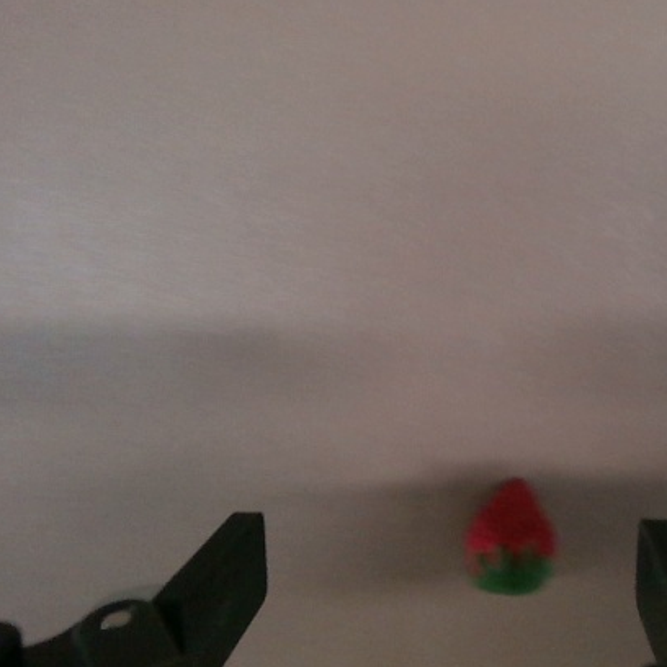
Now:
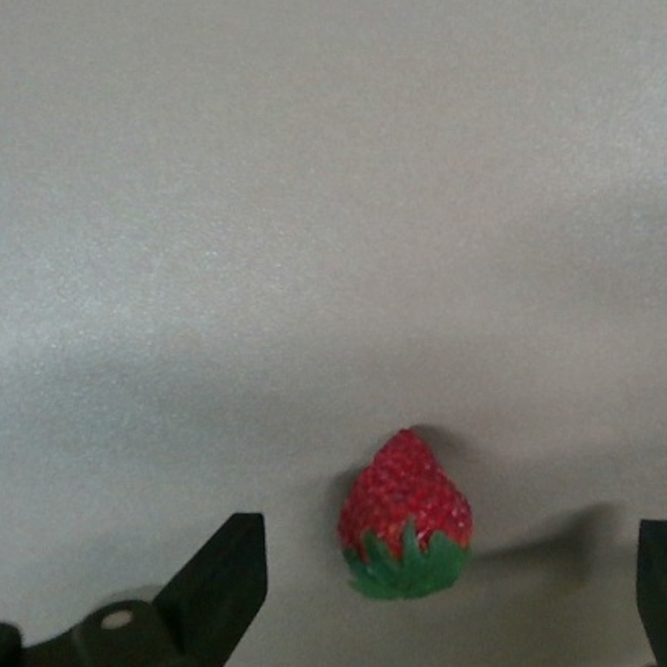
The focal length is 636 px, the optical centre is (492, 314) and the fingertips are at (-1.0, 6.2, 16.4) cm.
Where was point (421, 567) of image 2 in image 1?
[520, 574]
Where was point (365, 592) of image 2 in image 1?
[481, 587]
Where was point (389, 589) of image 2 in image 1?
[497, 587]
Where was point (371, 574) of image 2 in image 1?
[485, 577]
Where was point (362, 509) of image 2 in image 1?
[480, 531]
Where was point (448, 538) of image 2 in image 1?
[540, 554]
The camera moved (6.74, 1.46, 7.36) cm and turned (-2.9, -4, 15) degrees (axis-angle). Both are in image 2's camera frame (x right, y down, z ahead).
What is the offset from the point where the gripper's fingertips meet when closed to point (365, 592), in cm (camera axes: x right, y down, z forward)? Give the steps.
Match in image 1: (481, 587)
Lens distortion: small
Corrected for the turn = (481, 587) rotated by (2.9, 4, -15) degrees = (591, 539)
Disparity in x = 591 - 365 = 226 px
Pixels from centre = 591 - 492 = 99 px
Depth = (focal length * move right - pixels from centre * move ahead) / disparity = (636 * 6.74 - 99 * 7.36) / 226 = (4286.64 - 728.64) / 226 = 3558 / 226 = 15.7 cm
Right of the camera = (x - centre x) * depth / focal length = (365 - 492) * 15.7 / 636 = -3.1 cm
Down from the camera = (y - centre y) * depth / focal length = (592 - 314) * 15.7 / 636 = 6.9 cm
From the fingertips = (right, down, depth) - fingertips = (-3.1, 6.9, 15.7) - (-1.0, 6.2, 16.4) = (-2.1, 0.7, -0.7) cm
Between the fingers? maybe
